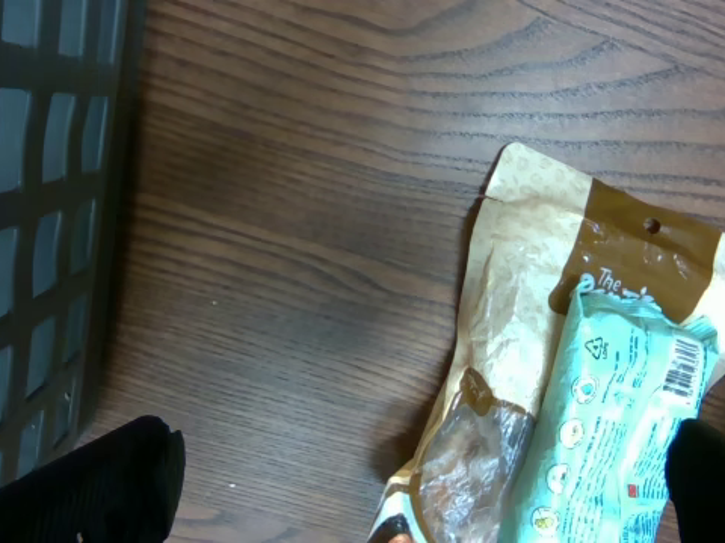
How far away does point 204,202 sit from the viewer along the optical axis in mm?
232

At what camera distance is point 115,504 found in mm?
82

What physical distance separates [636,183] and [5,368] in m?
0.252

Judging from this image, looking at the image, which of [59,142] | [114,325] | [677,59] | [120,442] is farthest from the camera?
[114,325]

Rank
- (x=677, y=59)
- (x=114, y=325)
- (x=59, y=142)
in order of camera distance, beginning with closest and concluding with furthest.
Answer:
(x=59, y=142) < (x=677, y=59) < (x=114, y=325)

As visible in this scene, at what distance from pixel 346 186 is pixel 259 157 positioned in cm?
4.1

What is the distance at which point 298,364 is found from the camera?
251 millimetres

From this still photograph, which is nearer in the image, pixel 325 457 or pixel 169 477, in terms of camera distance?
pixel 169 477

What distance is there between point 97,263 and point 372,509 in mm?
187

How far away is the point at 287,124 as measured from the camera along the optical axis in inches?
8.66

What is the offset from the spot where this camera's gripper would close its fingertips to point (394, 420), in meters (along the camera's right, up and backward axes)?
(0.009, -0.044, -0.161)

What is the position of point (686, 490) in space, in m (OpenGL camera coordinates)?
(0.058, -0.040, -0.083)

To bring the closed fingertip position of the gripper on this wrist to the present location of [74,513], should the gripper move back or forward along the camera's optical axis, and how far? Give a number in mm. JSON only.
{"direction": "back", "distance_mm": 23}

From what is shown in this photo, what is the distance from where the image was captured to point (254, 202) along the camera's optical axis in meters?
0.230

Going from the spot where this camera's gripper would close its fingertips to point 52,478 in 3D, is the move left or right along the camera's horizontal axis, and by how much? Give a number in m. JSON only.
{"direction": "left", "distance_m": 0.051}

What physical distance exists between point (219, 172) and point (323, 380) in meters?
0.112

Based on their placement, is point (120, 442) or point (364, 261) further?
point (364, 261)

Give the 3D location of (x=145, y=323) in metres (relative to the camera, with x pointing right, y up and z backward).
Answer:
(-0.105, -0.026, -0.250)

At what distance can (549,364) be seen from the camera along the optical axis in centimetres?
20.3

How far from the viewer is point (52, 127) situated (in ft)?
0.485

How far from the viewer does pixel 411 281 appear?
23.5 cm

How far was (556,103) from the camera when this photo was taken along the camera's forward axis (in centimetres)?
20.9

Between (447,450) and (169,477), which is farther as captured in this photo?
(447,450)

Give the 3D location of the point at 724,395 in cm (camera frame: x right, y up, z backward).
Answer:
(19.0, -6.6, -23.9)

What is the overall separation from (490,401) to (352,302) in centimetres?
7.9

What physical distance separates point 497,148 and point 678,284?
0.104m

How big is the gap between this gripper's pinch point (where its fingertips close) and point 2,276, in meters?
0.123
